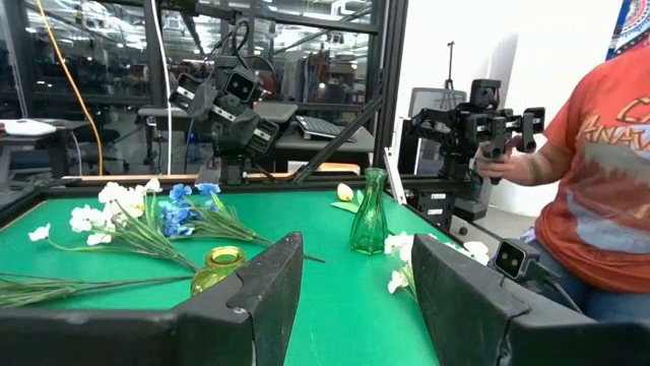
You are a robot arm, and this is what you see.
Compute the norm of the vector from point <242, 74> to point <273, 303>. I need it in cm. 56 cm.
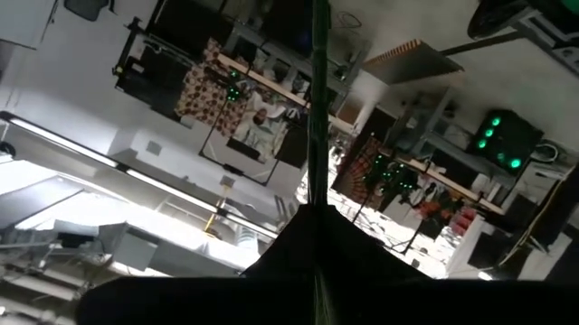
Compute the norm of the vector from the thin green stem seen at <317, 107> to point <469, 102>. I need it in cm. 336 cm.
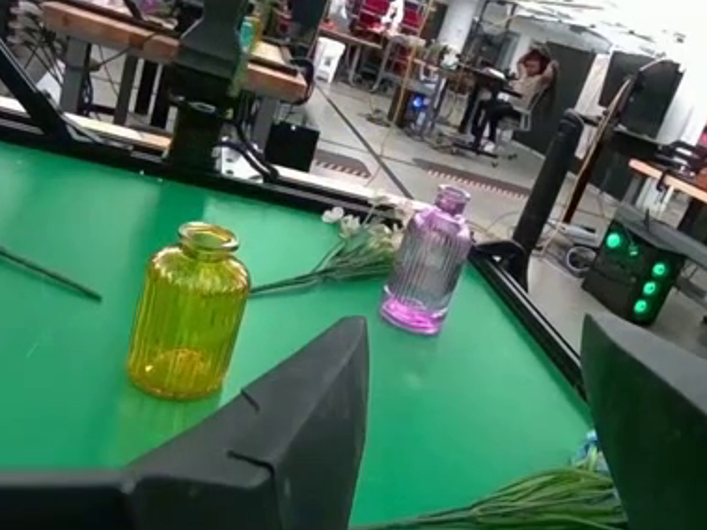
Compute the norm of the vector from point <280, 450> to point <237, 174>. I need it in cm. 74 cm.
